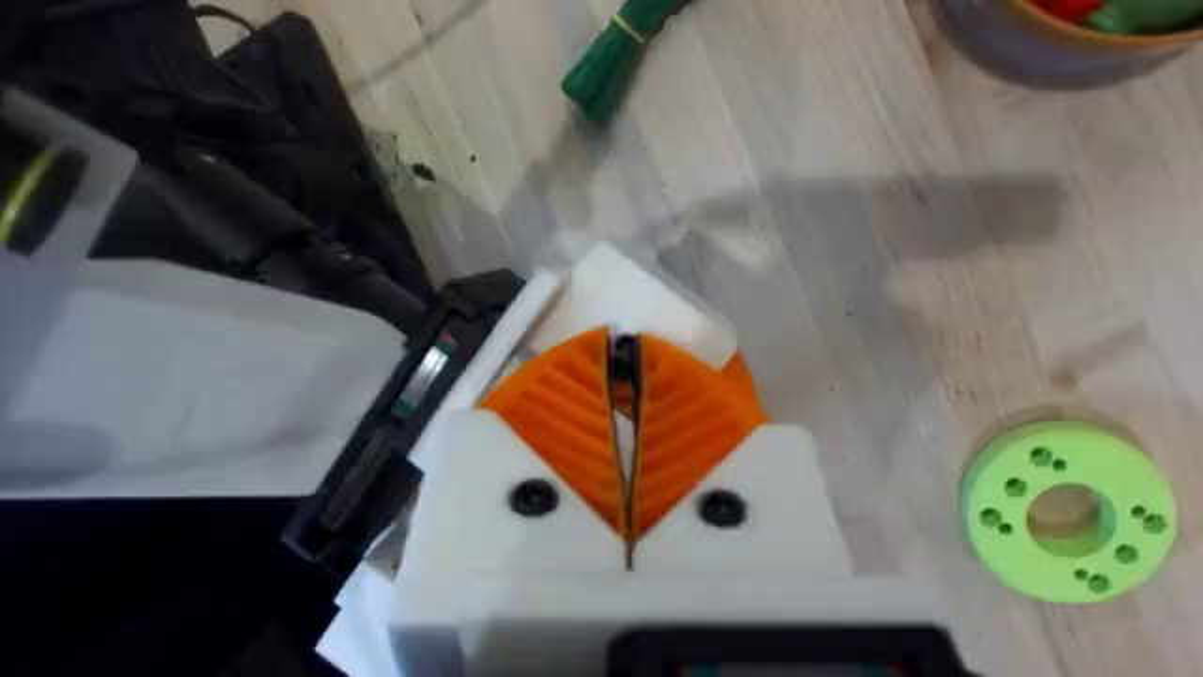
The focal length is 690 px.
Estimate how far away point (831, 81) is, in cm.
33.9
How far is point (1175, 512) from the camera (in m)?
0.319
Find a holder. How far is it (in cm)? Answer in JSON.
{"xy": [632, 292], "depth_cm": 19.6}
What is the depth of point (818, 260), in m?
0.355
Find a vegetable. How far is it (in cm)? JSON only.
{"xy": [621, 47], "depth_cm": 33.9}
